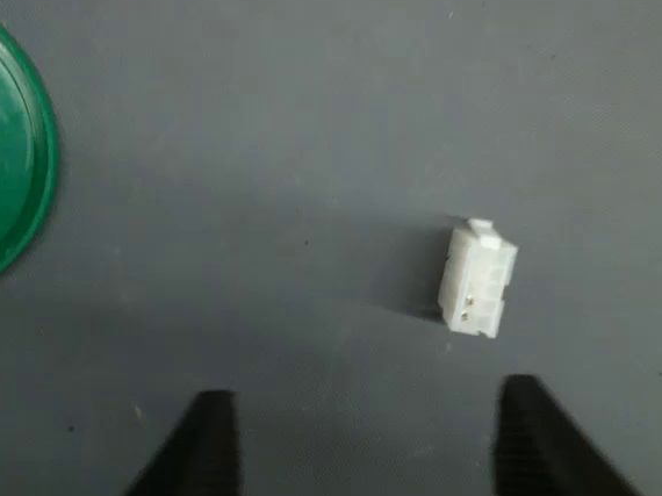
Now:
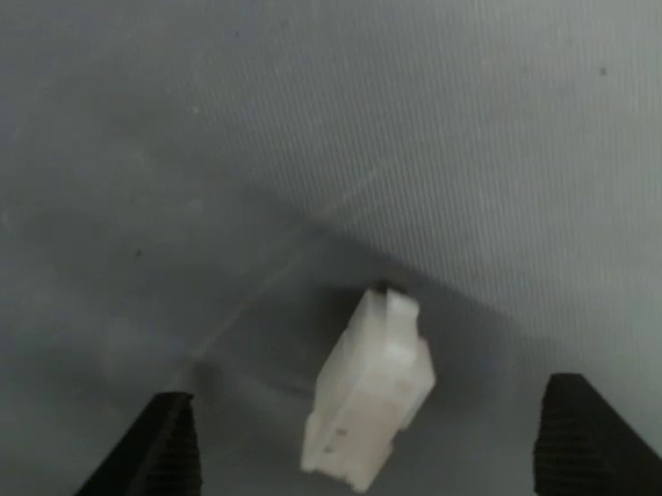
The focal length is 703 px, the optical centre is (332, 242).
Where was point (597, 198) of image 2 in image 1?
[582, 130]
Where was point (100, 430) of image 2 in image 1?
[302, 385]
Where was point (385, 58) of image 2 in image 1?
[430, 80]
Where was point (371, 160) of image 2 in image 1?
[437, 144]
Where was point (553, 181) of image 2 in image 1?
[552, 127]
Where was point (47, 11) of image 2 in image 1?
[230, 107]
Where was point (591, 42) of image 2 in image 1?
[547, 39]
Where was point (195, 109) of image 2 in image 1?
[325, 142]
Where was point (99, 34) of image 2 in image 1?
[262, 112]
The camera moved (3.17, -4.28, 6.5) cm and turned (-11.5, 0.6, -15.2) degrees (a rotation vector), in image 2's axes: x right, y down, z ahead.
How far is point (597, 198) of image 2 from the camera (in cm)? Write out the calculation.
Match in image 1: (582, 130)
Lens distortion: small
With the camera's turn undone = (582, 130) rotated by (11.5, -0.6, 15.2) degrees = (625, 54)
Disparity in y = 54 - 198 = -144 px
Pixels from centre = 54 - 242 = -188 px
Depth = (focal length * move down - pixels from centre * move ahead) / disparity = (703 * (-4.28) - (-188) * 6.5) / (-144) = (-3008.84 - (-1222)) / (-144) = -1786.84 / (-144) = 12.4 cm
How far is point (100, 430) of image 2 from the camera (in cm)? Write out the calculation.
Match in image 1: (302, 385)
Lens distortion: small
With the camera's turn undone = (302, 385) rotated by (11.5, -0.6, 15.2) degrees = (278, 230)
Disparity in y = 230 - 430 = -200 px
Pixels from centre = 230 - 242 = -12 px
Depth = (focal length * move down - pixels from centre * move ahead) / disparity = (703 * (-4.28) - (-12) * 6.5) / (-200) = (-3008.84 - (-78)) / (-200) = -2930.84 / (-200) = 14.7 cm
